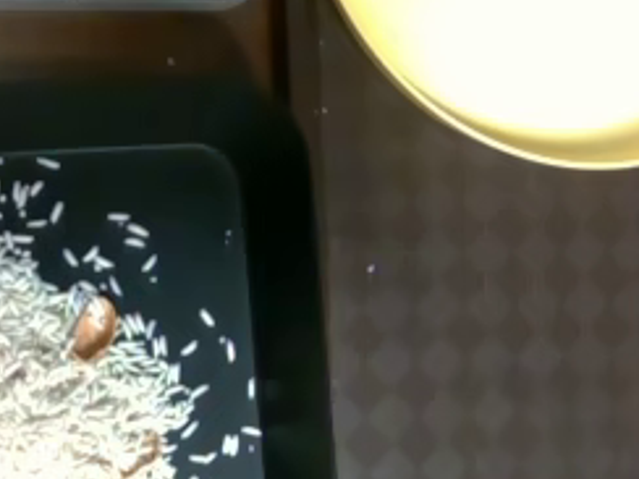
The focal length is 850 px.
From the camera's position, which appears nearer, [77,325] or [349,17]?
[77,325]

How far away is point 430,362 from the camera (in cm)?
28.8

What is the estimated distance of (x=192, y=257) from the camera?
0.876 ft

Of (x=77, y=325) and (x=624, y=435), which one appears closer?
(x=77, y=325)

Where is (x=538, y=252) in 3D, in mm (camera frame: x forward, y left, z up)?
(305, -71, -5)

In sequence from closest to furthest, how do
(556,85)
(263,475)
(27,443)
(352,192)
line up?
(27,443)
(263,475)
(352,192)
(556,85)

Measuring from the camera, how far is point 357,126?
290 millimetres

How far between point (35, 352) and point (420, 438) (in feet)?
0.417

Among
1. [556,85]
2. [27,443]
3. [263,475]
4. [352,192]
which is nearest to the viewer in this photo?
[27,443]

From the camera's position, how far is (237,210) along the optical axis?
0.274 meters

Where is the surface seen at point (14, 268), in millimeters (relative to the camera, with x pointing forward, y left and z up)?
(248, 92, -8)

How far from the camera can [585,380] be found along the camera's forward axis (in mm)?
305

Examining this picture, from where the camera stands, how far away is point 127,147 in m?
0.265

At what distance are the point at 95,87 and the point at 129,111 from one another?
17 mm

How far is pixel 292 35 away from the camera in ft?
0.937

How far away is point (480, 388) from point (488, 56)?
111 mm

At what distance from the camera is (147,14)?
273 mm

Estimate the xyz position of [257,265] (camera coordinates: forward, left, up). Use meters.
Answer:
(0.270, 0.020, -0.008)

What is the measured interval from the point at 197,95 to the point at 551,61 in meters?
0.129

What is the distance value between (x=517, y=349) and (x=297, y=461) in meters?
0.087

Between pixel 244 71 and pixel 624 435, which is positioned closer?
pixel 244 71

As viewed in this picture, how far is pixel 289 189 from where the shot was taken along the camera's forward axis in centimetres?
26.0

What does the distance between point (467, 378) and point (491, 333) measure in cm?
1.7
